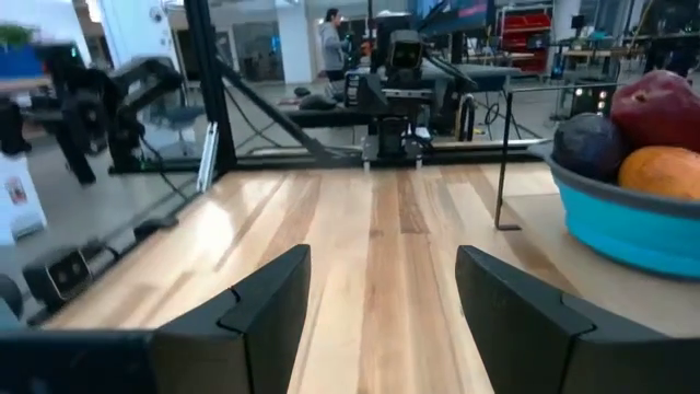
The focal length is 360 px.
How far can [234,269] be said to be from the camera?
427 millimetres

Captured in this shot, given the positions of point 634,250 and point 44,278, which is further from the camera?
point 44,278

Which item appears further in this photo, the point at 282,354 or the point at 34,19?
the point at 34,19

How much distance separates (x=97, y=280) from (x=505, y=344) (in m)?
0.484

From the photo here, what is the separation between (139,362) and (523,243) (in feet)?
1.525

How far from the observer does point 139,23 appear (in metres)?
3.454

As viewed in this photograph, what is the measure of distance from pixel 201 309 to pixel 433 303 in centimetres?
31.4

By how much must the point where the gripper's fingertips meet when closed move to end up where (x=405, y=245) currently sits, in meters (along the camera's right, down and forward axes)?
(0.059, 0.040, 0.343)

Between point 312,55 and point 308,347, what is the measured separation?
14.391 feet

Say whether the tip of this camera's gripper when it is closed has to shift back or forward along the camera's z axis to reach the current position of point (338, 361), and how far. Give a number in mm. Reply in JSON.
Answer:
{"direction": "forward", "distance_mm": 182}

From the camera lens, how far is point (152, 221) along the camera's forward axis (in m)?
0.549

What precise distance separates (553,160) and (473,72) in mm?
859

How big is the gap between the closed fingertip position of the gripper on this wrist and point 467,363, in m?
0.221

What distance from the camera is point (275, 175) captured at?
74.1 cm

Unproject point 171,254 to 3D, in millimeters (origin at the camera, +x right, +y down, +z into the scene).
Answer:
(-238, 73, 470)

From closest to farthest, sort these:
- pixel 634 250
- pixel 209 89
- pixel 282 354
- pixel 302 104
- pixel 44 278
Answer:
pixel 282 354, pixel 634 250, pixel 44 278, pixel 209 89, pixel 302 104

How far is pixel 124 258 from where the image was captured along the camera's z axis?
0.466m

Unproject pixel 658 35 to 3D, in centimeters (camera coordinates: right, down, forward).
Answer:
(314.7, -166.8, 360.3)

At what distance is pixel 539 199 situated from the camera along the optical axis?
45.1 centimetres

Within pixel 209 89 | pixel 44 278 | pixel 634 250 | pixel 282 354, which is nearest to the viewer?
pixel 282 354

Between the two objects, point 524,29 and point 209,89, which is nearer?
point 209,89

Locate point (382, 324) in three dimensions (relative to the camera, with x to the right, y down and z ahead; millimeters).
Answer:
(29, 115, 328)

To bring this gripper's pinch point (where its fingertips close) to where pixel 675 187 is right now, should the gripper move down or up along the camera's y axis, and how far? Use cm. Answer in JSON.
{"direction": "up", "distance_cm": 2.7}

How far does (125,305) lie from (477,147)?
695 millimetres

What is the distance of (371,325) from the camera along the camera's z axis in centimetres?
32.7

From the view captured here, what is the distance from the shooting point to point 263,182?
0.710m

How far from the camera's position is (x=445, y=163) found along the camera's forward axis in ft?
2.419
